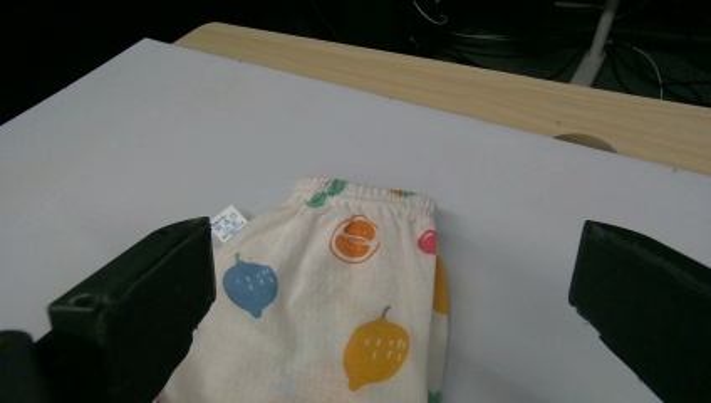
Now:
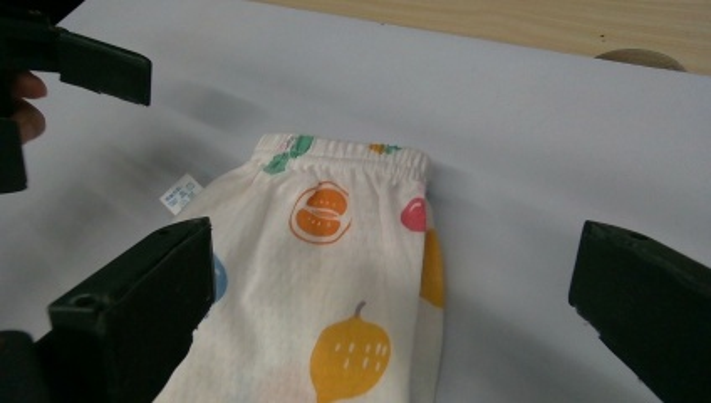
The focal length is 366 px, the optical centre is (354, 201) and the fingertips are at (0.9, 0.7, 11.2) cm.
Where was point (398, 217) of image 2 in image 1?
[416, 243]
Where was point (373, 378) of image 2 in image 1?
[395, 366]
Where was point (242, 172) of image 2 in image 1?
[287, 205]
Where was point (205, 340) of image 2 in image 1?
[255, 337]
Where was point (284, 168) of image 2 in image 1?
[323, 203]
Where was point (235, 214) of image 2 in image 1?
[283, 236]
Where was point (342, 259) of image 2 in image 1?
[371, 274]
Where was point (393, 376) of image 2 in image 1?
[412, 365]
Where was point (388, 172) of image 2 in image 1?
[406, 210]
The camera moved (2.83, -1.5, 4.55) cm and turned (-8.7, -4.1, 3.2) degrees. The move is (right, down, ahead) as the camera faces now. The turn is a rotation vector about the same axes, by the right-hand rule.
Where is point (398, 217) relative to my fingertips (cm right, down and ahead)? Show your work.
Same point in image 1: (416, 243)
Lens distortion: small
With the camera's turn undone = (416, 243) rotated by (8.7, 4.1, -3.2) degrees = (444, 183)
Parallax in x = 444 - 398 = 46 px
Pixels from centre = 444 - 354 = 90 px
Depth = (focal length * move right - pixels from centre * move ahead) / parallax = (366 * 2.83 - 90 * 4.55) / 46 = (1035.78 - 409.5) / 46 = 626.28 / 46 = 13.6 cm
Right of the camera = (x - centre x) * depth / focal length = (398 - 354) * 13.6 / 366 = 1.6 cm
Down from the camera = (y - centre y) * depth / focal length = (217 - 201) * 13.6 / 366 = 0.6 cm
From the fingertips = (right, down, depth) - fingertips = (1.6, 0.6, 13.6) - (0.9, 0.7, 11.2) = (0.7, -0.1, 2.4) cm
Between the fingers? no
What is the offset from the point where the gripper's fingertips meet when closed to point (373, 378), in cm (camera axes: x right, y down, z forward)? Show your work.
Same point in image 1: (395, 366)
Lens distortion: small
With the camera's turn undone = (395, 366) rotated by (8.7, 4.1, -3.2) degrees = (426, 301)
Parallax in y = 301 - 378 = -77 px
Pixels from centre = 301 - 201 = 100 px
Depth = (focal length * move down - pixels from centre * move ahead) / parallax = (366 * (-1.5) - 100 * 4.55) / (-77) = (-549 - 455) / (-77) = -1004 / (-77) = 13.0 cm
Right of the camera = (x - centre x) * depth / focal length = (373 - 354) * 13.0 / 366 = 0.7 cm
Down from the camera = (y - centre y) * depth / focal length = (378 - 201) * 13.0 / 366 = 6.3 cm
From the fingertips = (right, down, depth) - fingertips = (0.7, 6.3, 13.0) - (0.9, 0.7, 11.2) = (-0.2, 5.6, 1.8) cm
Between the fingers? no
